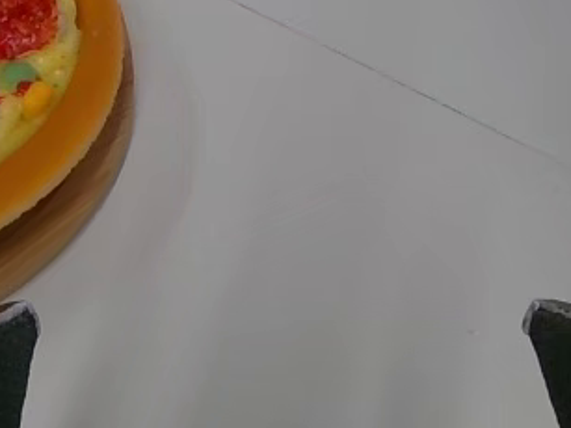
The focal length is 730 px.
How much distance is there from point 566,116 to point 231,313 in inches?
8.27

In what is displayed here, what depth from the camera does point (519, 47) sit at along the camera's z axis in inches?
14.56

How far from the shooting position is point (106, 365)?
0.204 meters

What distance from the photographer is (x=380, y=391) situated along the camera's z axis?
239 millimetres

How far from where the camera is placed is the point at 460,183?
306mm

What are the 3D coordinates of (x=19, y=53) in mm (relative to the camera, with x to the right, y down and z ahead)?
(-74, -44, 199)

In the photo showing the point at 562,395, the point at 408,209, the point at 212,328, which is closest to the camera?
the point at 562,395

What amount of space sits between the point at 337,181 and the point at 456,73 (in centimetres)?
9.9

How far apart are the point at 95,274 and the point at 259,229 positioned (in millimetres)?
61

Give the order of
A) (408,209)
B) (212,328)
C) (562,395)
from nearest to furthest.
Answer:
(562,395) → (212,328) → (408,209)

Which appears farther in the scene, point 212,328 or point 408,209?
point 408,209

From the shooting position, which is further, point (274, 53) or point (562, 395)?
point (274, 53)

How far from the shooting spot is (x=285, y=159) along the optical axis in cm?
27.4

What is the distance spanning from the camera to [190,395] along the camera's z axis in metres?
0.211

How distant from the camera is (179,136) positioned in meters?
0.257

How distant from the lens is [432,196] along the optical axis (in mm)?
296

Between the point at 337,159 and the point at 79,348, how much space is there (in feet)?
0.422

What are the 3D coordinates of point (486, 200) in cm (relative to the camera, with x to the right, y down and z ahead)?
(8.2, -0.5, 30.7)

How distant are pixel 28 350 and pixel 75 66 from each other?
0.410 feet

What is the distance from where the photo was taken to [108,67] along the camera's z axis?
0.211 meters

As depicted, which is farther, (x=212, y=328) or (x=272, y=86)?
(x=272, y=86)

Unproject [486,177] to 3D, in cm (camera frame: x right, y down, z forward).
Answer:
(8.4, -1.5, 31.4)

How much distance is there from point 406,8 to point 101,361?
0.749 feet
